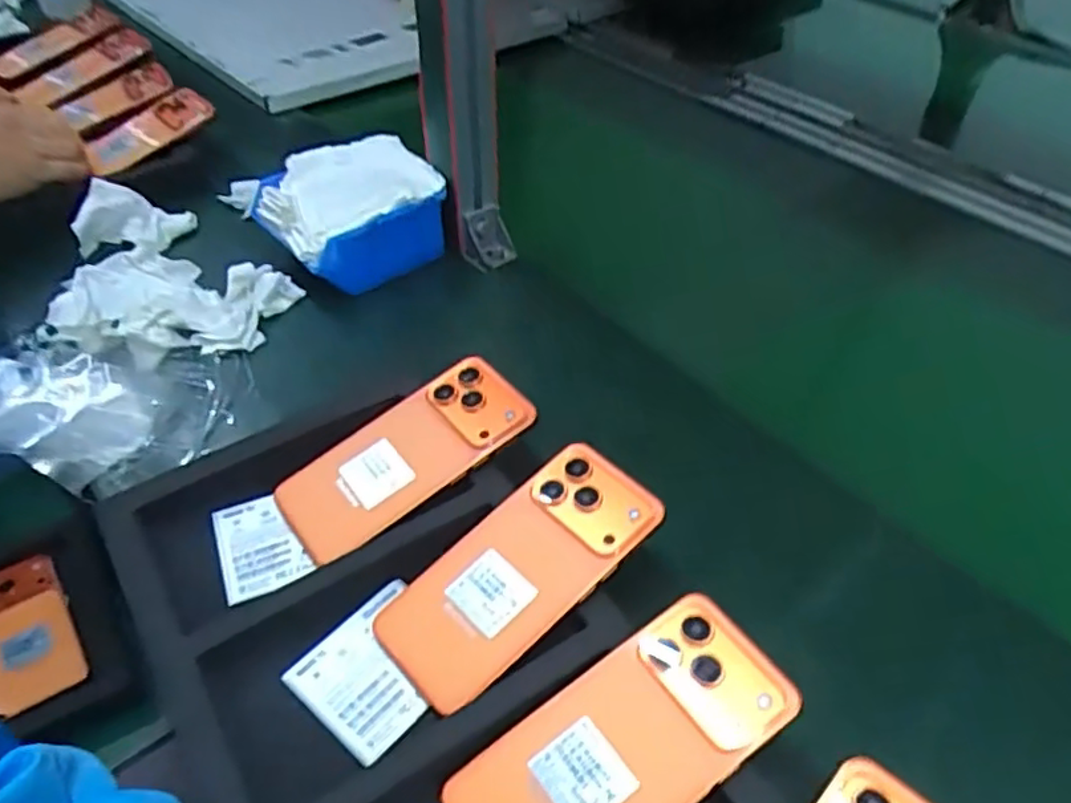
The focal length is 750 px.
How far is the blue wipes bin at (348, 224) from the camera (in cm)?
65.6
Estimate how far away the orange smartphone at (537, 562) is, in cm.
41.7
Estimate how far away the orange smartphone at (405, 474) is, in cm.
47.6
